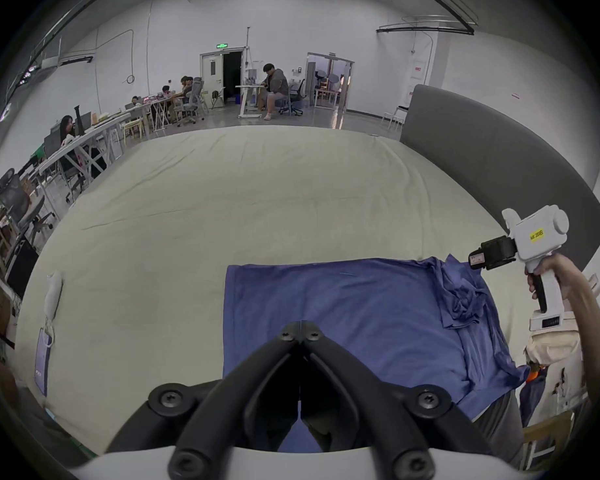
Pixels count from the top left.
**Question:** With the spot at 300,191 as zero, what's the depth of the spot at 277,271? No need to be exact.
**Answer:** -7 inches.

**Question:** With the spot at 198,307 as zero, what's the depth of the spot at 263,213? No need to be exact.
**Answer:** 6 inches.

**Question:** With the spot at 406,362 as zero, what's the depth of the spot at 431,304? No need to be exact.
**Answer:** 3 inches.

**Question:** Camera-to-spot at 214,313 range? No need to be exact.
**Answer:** 10 inches.

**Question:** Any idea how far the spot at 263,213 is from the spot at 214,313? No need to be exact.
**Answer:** 10 inches.

